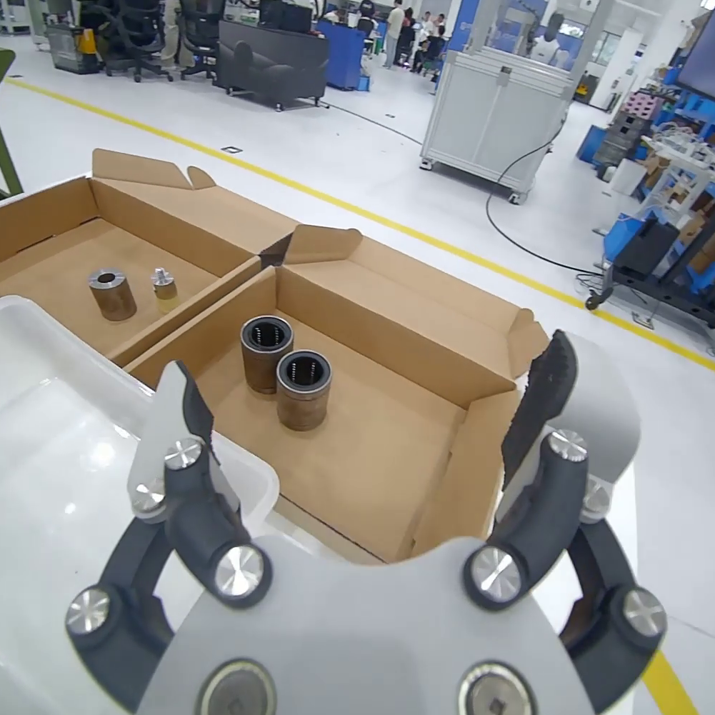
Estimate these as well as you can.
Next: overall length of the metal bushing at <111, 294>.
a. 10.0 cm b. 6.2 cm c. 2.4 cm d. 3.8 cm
b. 6.2 cm
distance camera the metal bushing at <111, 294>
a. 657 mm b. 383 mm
b. 383 mm
